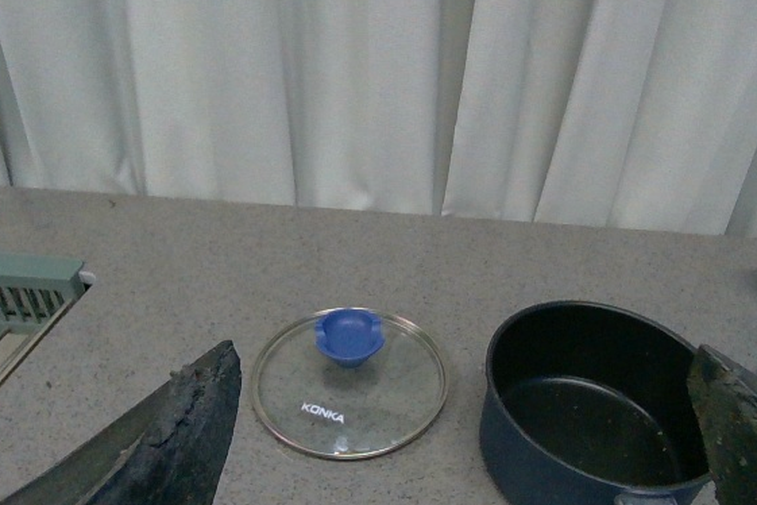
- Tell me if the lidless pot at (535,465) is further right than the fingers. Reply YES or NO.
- YES
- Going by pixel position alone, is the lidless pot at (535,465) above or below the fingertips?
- below
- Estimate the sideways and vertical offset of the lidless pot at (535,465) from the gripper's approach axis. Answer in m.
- right: 0.067 metres, down: 0.209 metres
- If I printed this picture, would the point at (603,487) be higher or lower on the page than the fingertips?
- lower
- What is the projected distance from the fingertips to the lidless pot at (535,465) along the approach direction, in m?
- approx. 0.148 metres
